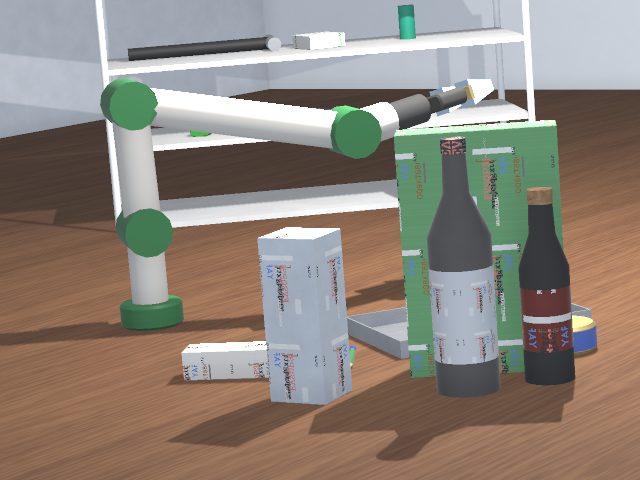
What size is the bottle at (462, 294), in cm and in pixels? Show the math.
Real size ≈ 30.4 cm
Opposite edges: (452, 137), (469, 396)
Size in the image = √((469 - 452)² + (396 - 137)²) = 260 px
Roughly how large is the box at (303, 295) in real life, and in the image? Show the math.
Real size ≈ 20.8 cm
Opposite edges: (298, 228), (311, 403)
Size in the image = √((311 - 298)² + (403 - 228)²) = 175 px
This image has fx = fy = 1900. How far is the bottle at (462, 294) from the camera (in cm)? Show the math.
Depth = focal length · real size / size in the image = 1900 · 30.4 / 260 = 222.2 cm
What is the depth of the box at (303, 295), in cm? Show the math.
Depth = focal length · real size / size in the image = 1900 · 20.8 / 175 = 225.8 cm
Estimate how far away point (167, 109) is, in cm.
267.9
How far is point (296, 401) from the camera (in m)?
2.25
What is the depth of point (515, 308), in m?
2.30
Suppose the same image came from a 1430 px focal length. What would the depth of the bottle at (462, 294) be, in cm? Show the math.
Depth = focal length · real size / size in the image = 1430 · 30.4 / 260 = 167.2 cm
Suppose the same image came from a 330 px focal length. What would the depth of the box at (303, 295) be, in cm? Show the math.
Depth = focal length · real size / size in the image = 330 · 20.8 / 175 = 39.2 cm
